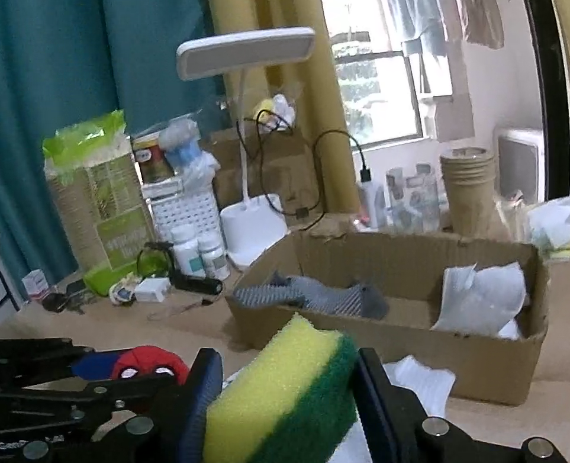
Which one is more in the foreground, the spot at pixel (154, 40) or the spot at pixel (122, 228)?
The spot at pixel (122, 228) is nearer.
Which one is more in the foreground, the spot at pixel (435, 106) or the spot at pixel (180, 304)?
The spot at pixel (180, 304) is nearer.
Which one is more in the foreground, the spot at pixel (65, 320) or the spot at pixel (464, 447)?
The spot at pixel (464, 447) is nearer.
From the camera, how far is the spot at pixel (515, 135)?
Looks like 207.1 cm.
